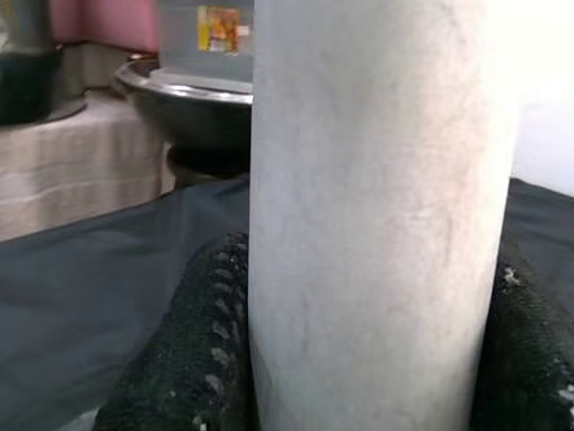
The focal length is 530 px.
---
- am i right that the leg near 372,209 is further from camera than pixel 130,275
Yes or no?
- No.
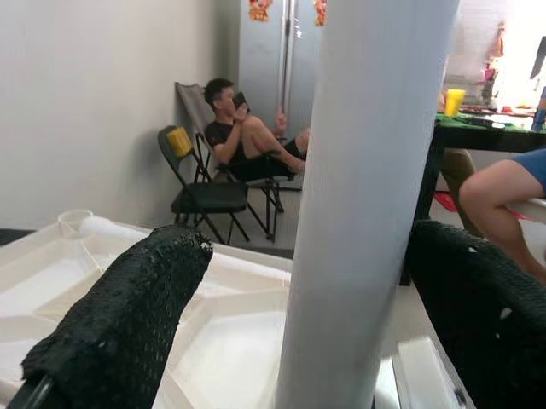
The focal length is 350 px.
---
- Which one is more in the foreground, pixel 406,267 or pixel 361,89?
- Pixel 361,89.
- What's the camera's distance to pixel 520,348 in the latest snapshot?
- Roughly 58 mm.
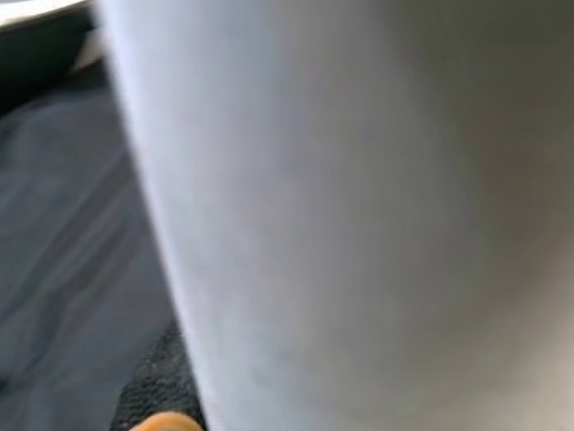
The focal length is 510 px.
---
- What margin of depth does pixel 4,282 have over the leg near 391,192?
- Roughly 217 mm.
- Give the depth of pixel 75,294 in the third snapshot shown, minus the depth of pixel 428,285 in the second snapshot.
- 163 mm.
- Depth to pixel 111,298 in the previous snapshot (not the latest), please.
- Roughly 63 mm.
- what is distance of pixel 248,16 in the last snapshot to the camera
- Roughly 47 mm.
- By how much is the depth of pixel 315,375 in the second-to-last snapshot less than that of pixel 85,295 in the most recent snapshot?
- 161 mm.
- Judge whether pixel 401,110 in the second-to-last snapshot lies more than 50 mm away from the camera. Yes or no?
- Yes.
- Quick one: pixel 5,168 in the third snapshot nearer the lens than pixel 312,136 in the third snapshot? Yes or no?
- No.
